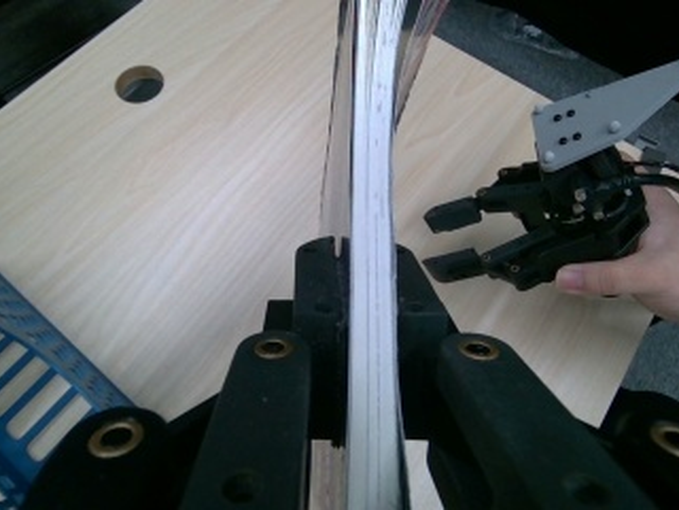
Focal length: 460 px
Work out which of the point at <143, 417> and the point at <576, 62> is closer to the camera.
The point at <143, 417> is closest.
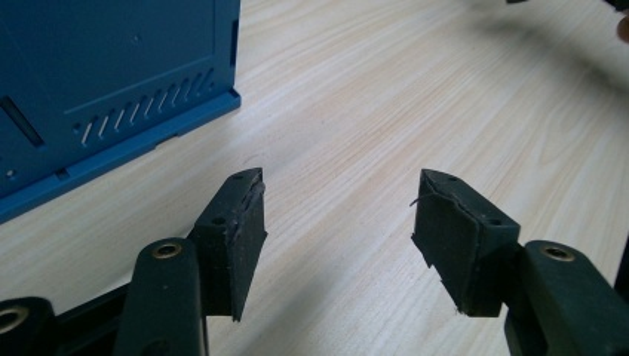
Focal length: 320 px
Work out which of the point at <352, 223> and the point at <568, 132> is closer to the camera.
The point at <352, 223> is closest.
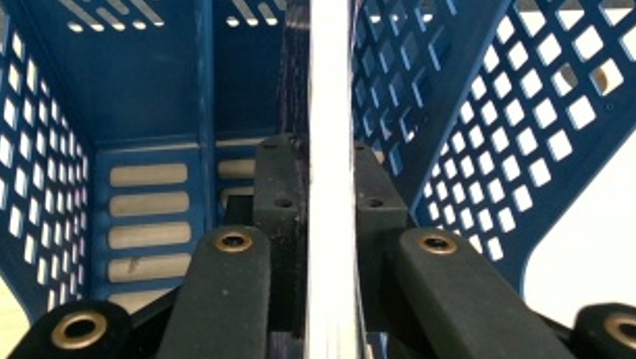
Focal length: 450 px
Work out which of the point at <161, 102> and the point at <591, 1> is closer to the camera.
The point at <591, 1> is closest.
